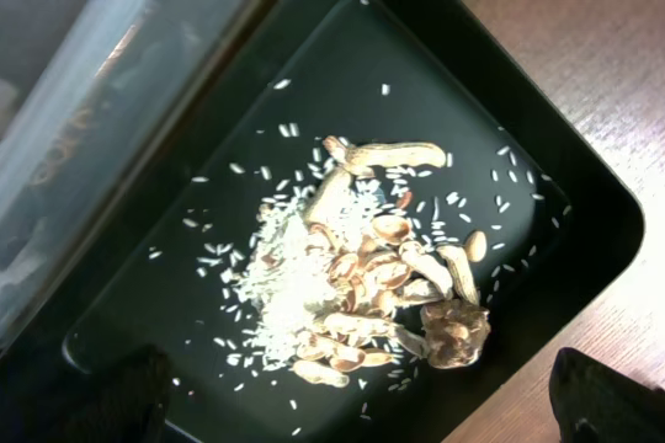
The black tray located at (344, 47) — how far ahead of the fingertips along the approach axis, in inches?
5.4 inches
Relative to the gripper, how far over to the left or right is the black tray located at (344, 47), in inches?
left 0.3 inches
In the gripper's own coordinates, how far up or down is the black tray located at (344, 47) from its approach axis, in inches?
up 2.6 inches
